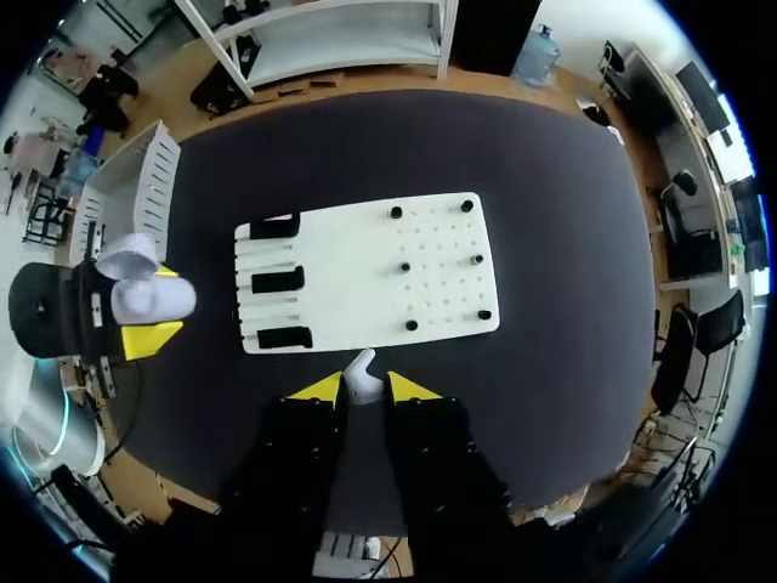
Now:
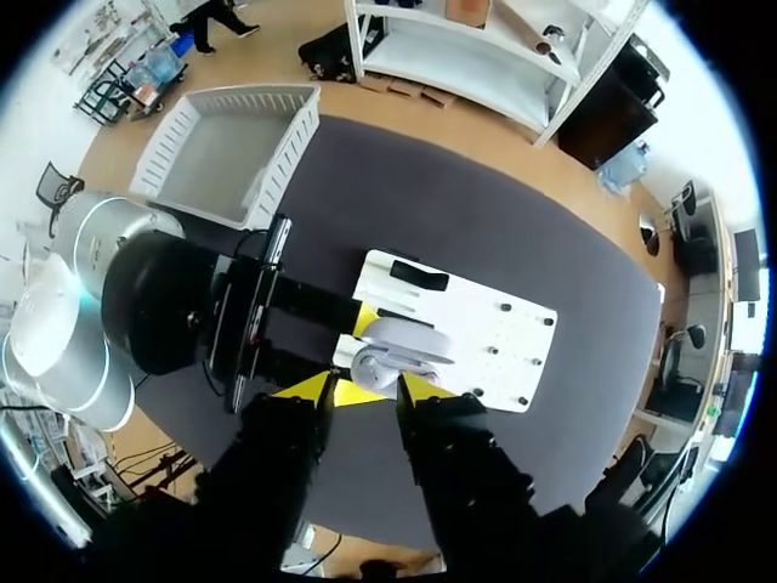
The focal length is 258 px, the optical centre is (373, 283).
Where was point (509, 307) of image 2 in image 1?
[400, 211]
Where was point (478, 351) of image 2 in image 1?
[383, 276]
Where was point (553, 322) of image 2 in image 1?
[473, 204]
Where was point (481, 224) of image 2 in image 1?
[337, 147]
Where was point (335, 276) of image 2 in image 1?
[221, 267]
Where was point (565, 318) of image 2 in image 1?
[493, 194]
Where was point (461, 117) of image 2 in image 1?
[355, 84]
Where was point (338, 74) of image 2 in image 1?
[230, 103]
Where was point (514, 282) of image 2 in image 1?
[399, 183]
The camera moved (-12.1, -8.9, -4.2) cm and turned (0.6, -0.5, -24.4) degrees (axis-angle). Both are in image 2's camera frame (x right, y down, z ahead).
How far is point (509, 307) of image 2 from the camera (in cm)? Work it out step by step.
Same point in image 1: (400, 211)
Lens distortion: too large to triangulate
Depth: about 30.9 cm
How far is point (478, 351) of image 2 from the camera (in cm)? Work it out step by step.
Same point in image 1: (383, 276)
Lens distortion: too large to triangulate
Depth: about 31.2 cm
